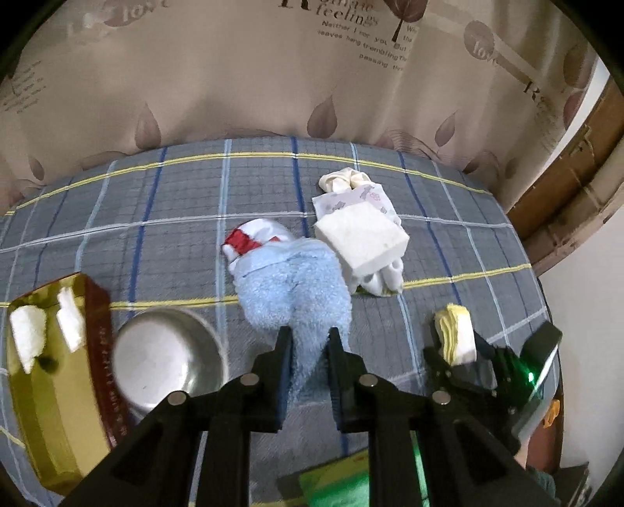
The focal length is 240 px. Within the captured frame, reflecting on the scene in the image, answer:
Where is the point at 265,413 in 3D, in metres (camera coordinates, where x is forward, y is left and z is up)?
(0.065, 0.013, -0.046)

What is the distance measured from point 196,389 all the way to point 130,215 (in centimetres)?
23.8

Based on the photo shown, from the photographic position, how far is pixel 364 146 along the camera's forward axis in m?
0.38

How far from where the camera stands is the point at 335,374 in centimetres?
8.5

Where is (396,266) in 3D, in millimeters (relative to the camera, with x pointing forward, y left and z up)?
(229, -88, 2)

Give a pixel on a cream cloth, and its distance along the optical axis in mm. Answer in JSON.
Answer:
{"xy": [343, 179], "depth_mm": 311}

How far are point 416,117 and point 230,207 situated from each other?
36.2 centimetres

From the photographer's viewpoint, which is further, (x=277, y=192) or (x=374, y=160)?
(x=374, y=160)

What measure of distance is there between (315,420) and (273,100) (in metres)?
0.41

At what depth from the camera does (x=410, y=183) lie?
383 mm

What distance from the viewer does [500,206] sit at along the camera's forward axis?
0.45 metres

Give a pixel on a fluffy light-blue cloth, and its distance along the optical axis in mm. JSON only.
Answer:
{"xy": [296, 289], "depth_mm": 140}

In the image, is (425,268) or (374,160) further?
(374,160)

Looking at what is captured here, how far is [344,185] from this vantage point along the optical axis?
0.31m

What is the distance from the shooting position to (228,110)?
0.922ft

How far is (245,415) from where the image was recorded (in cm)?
6.3

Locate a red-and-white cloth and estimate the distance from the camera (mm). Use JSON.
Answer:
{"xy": [250, 240], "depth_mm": 238}

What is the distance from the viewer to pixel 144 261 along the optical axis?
0.23 meters

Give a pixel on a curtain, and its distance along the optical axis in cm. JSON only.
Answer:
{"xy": [234, 78], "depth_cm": 23.6}

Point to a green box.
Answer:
[339, 484]

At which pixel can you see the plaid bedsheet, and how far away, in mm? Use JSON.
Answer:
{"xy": [156, 218], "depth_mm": 254}

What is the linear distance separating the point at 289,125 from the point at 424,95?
242 millimetres

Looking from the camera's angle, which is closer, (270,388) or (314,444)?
(270,388)
